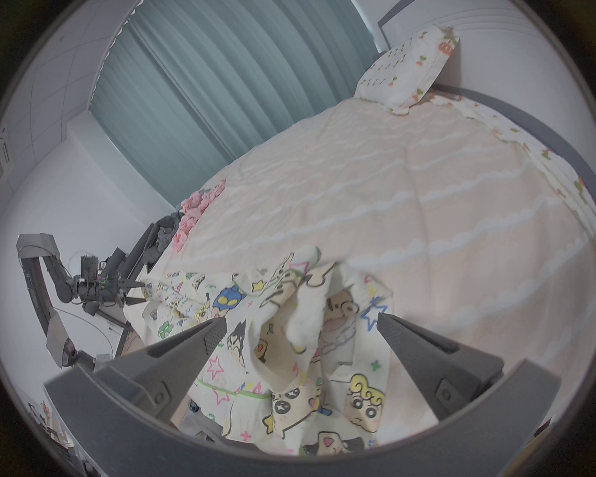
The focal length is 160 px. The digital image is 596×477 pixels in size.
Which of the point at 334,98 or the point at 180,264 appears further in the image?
the point at 334,98

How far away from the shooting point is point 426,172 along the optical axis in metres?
0.19

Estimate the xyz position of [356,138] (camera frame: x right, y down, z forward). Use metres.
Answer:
(0.154, -0.265, 0.366)

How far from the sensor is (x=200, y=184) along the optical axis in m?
1.87

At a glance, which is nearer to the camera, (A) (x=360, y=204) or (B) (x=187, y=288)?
(A) (x=360, y=204)

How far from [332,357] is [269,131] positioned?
168.7cm

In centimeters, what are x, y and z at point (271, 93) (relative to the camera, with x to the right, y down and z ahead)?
(-22.5, -124.3, 106.7)

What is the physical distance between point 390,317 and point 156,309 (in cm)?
53.9

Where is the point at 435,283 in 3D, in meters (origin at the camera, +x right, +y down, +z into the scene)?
(0.121, 0.040, 0.112)

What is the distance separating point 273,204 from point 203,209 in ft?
1.82

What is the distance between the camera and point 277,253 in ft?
0.81

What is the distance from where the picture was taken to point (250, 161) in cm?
88.1

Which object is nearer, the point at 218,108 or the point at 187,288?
the point at 187,288

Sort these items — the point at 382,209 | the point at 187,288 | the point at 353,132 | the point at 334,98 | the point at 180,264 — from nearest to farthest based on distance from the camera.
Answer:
the point at 382,209 < the point at 187,288 < the point at 353,132 < the point at 180,264 < the point at 334,98

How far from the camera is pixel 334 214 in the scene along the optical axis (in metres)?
0.23

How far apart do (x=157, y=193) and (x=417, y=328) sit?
3.12 m

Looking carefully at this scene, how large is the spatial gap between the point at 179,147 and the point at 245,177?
163.1 centimetres

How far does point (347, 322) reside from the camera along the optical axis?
0.13m

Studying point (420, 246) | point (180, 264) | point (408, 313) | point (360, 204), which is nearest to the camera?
point (408, 313)

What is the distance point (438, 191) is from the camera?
0.16 metres

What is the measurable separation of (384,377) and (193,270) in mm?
443

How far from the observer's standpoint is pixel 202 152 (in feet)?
5.01

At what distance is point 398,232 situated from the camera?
16.2 centimetres
